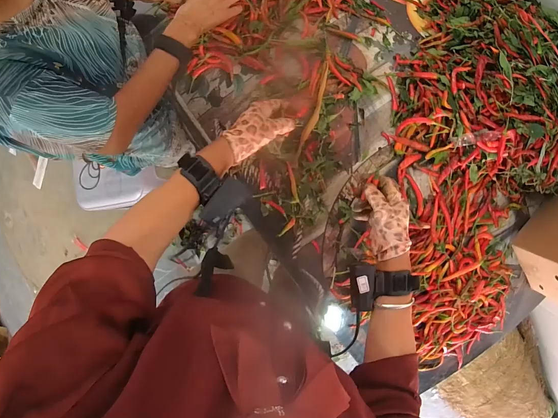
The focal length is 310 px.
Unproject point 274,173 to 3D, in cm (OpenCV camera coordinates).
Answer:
(-0.7, -6.3, 55.1)

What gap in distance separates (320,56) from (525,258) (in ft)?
1.874

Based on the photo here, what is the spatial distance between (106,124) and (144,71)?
3.75 inches

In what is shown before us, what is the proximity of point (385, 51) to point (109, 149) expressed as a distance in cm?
51.0

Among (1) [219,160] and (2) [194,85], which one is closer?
(1) [219,160]

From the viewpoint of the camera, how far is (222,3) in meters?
0.434

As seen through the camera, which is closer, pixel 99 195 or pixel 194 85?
pixel 194 85

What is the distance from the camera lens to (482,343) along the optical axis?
1.827 feet

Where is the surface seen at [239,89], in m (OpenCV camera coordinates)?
(-0.075, -0.223, 0.550)

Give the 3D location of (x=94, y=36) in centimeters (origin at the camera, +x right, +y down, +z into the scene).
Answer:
(-29.7, -27.2, 37.6)

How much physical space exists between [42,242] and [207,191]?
1576mm

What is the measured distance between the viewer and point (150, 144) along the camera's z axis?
61.0 centimetres

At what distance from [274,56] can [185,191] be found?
315mm

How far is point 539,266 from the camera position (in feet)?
1.421

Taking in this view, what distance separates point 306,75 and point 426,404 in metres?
1.637

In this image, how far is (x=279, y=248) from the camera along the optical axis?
0.582 metres

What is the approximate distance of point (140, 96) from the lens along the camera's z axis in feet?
1.301

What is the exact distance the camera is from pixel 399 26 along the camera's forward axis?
0.501 meters

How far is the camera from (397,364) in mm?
360

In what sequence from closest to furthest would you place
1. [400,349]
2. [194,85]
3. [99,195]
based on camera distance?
1. [400,349]
2. [194,85]
3. [99,195]

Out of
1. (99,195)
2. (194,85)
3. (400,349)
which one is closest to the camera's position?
(400,349)

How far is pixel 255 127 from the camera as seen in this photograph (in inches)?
16.89

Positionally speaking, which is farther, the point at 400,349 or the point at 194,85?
the point at 194,85
